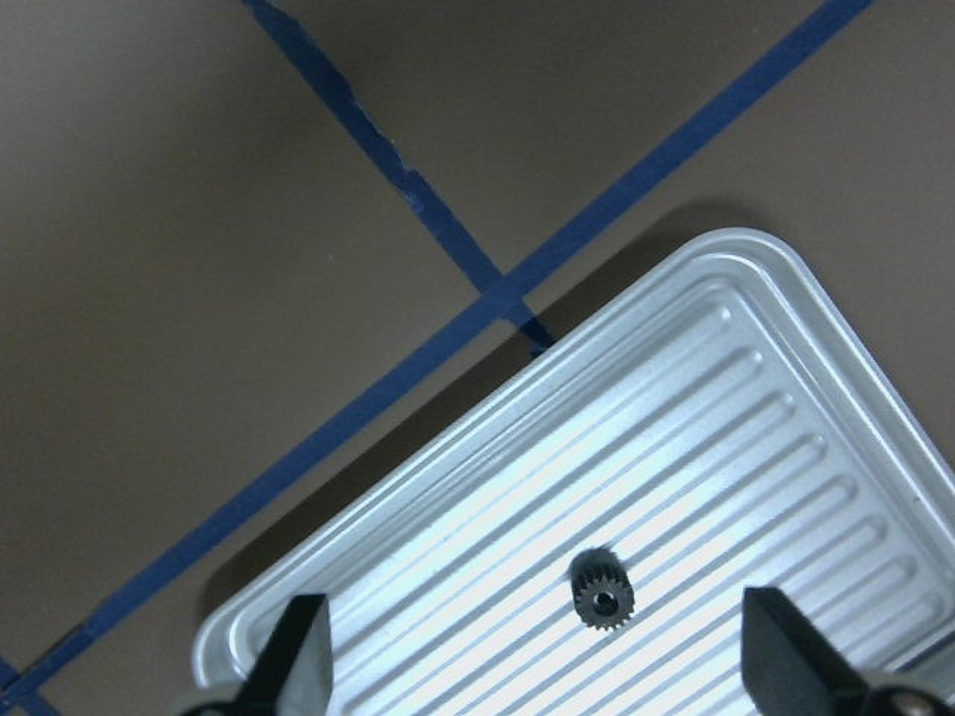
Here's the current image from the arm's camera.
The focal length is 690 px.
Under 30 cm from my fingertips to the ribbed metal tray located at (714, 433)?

Yes

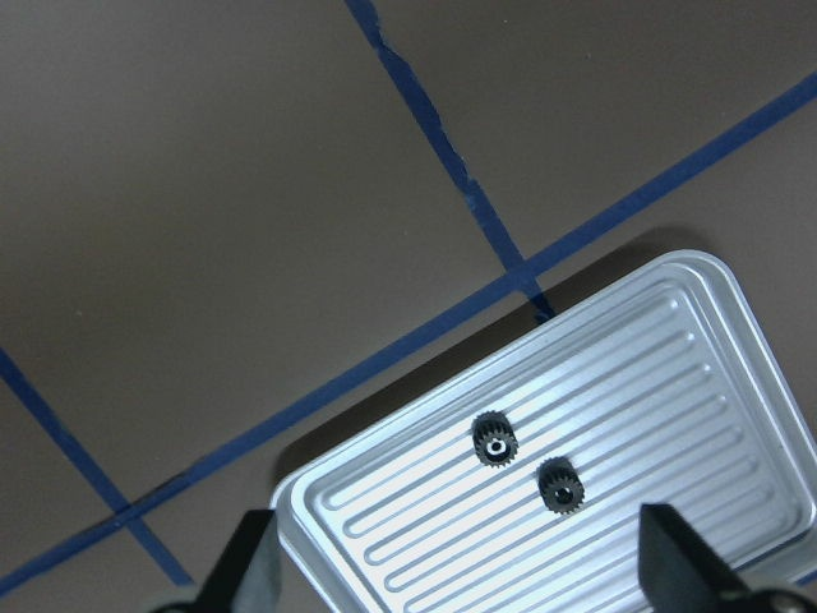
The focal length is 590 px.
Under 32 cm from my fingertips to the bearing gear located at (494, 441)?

Yes

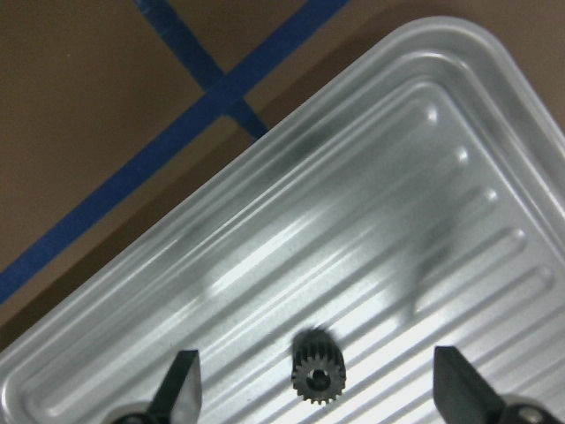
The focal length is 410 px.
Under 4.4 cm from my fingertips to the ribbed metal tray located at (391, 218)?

No

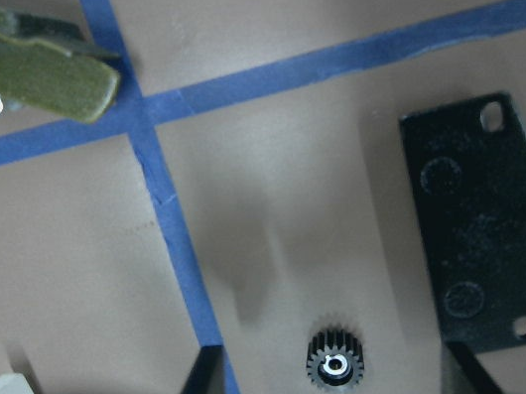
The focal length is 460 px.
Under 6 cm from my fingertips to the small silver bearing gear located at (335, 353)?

Yes

